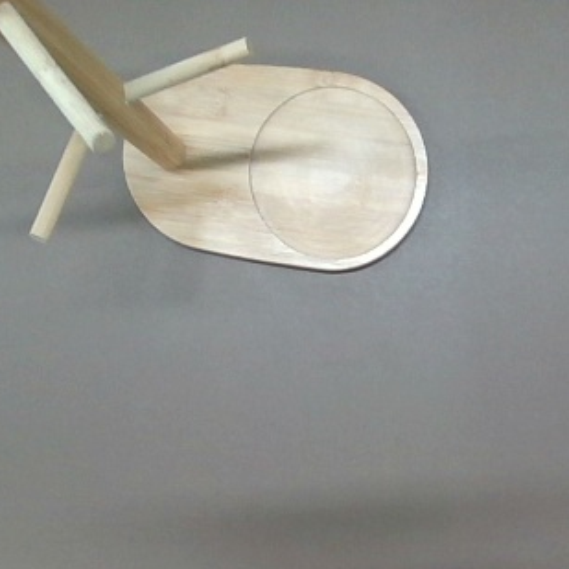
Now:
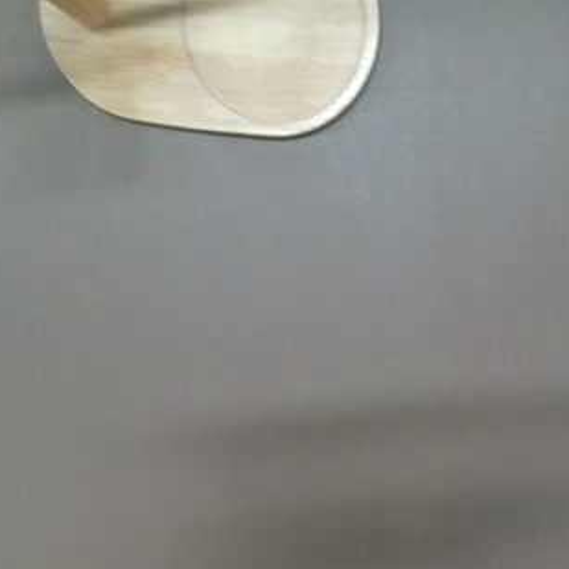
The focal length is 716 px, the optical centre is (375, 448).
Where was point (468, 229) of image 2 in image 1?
[500, 362]
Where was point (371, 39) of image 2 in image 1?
[419, 191]
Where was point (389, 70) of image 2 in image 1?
[433, 218]
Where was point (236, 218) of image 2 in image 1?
[283, 340]
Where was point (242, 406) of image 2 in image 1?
[274, 515]
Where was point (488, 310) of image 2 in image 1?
[516, 437]
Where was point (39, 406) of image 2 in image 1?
[78, 505]
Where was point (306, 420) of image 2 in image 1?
[335, 533]
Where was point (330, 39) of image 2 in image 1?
[382, 189]
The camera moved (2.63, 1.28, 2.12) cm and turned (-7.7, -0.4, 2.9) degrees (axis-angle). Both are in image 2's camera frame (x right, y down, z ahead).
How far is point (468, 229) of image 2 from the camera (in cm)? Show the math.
Match in image 1: (500, 362)
Lens distortion: small
Corrected for the turn = (500, 362) rotated by (7.7, 0.4, -2.9) degrees = (501, 255)
Shift in x = 501 - 468 = 33 px
Pixels from centre = 501 - 375 = 126 px
Depth = (focal length · move right - pixels from centre · move ahead) / shift = (716 · 2.63 - 126 · 2.12) / 33 = (1883.08 - 267.12) / 33 = 1615.96 / 33 = 49.0 cm
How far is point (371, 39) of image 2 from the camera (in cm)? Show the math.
Match in image 1: (419, 191)
Lens distortion: small
Corrected for the turn = (419, 191) rotated by (7.7, 0.4, -2.9) degrees = (410, 74)
Shift in x = 410 - 371 = 39 px
Pixels from centre = 410 - 375 = 35 px
Depth = (focal length · move right - pixels from centre · move ahead) / shift = (716 · 2.63 - 35 · 2.12) / 39 = (1883.08 - 74.2) / 39 = 1808.88 / 39 = 46.4 cm
